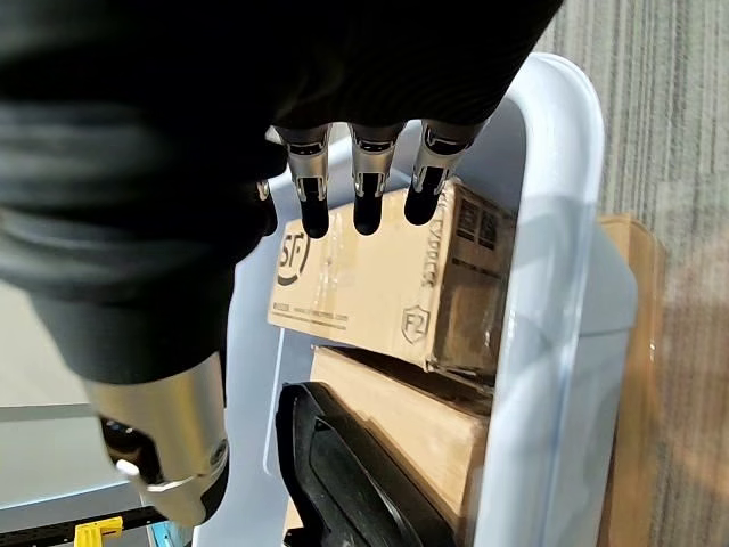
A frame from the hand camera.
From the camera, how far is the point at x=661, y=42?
roughly 42.6 centimeters
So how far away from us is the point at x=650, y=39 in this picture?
roughly 43.5 centimeters
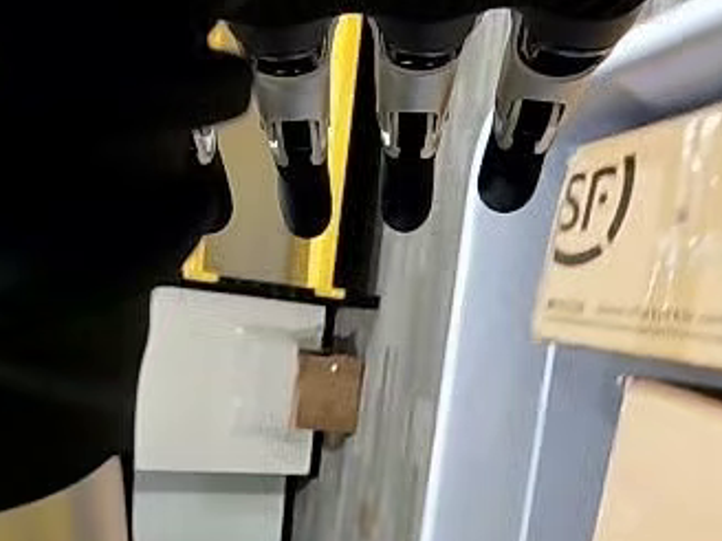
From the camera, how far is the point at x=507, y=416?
roughly 50.5 centimeters
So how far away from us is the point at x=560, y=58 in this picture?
roughly 12.2 centimeters
